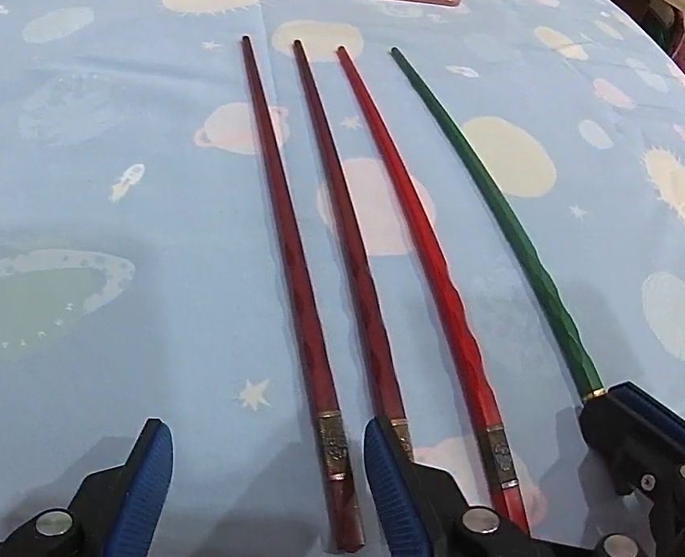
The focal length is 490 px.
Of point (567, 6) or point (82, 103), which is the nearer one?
point (82, 103)

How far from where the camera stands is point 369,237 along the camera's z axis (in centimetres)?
17.7

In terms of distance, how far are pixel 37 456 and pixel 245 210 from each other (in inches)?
4.29

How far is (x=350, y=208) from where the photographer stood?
0.180 metres

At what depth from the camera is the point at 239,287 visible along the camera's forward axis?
15.6 centimetres

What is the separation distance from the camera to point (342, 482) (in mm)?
127

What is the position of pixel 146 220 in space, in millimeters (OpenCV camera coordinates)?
(-69, -21, 163)

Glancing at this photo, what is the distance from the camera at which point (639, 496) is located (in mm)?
142

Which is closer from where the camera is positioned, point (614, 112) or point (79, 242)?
point (79, 242)

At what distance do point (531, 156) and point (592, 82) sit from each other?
13.4 cm

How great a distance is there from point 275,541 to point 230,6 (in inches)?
10.98

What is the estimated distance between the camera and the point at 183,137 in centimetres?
18.9

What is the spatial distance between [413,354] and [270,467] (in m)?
0.058

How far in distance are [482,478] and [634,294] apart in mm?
117

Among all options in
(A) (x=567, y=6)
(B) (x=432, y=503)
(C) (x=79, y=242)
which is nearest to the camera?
(B) (x=432, y=503)

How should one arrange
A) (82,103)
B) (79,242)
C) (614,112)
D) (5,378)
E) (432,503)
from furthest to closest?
1. (614,112)
2. (82,103)
3. (79,242)
4. (5,378)
5. (432,503)

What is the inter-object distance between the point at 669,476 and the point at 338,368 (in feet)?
0.359

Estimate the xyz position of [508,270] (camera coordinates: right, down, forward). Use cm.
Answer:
(6.5, -0.3, 18.3)

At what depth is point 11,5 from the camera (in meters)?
0.238

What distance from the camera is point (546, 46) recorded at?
31.3 cm

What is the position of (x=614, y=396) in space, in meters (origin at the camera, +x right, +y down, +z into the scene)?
(0.092, 0.037, 0.142)

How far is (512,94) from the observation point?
0.257 meters

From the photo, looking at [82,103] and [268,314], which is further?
[82,103]
